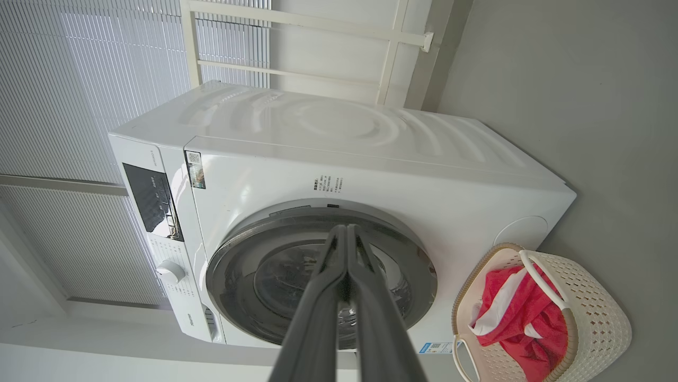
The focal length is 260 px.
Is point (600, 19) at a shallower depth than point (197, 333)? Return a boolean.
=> true
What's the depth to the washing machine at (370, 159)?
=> approx. 461 millimeters
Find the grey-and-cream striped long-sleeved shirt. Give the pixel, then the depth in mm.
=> No grey-and-cream striped long-sleeved shirt in view, so I can't say.
